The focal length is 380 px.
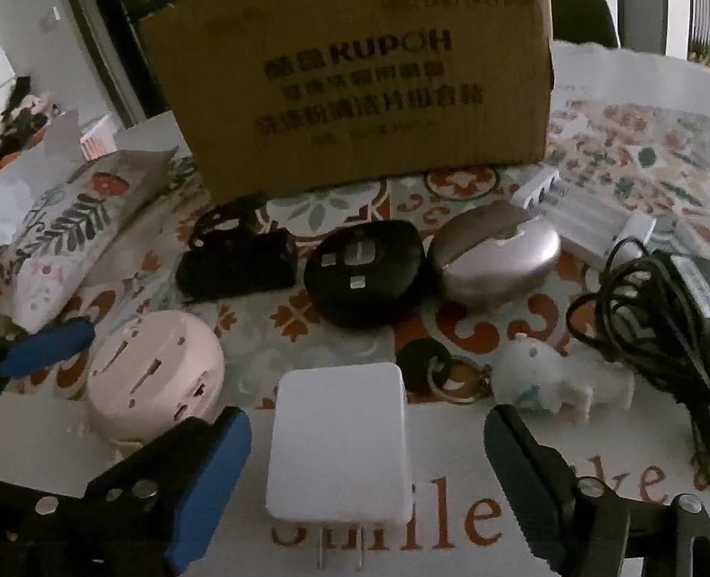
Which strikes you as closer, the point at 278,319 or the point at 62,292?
the point at 278,319

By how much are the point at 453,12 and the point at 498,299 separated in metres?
0.152

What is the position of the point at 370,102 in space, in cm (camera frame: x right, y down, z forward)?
(0.8, -10.9, 20.2)

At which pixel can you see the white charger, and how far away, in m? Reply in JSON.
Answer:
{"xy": [339, 450], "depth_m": 0.107}

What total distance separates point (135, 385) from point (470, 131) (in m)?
0.224

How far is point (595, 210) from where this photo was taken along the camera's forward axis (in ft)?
0.567

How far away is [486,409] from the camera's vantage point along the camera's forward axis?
12.8cm

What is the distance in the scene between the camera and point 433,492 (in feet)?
0.367

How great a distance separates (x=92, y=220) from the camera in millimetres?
253

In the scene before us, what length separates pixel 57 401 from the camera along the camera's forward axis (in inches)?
6.96

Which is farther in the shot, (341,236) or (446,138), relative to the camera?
(446,138)

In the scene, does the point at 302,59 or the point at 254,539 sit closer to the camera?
the point at 254,539

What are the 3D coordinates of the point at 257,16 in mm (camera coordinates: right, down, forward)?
(-54, -149, 162)

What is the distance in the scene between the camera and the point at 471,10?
0.154 m

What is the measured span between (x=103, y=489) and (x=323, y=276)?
0.116m

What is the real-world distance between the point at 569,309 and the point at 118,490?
0.572 ft

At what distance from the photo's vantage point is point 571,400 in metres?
0.101

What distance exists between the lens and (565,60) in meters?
0.392
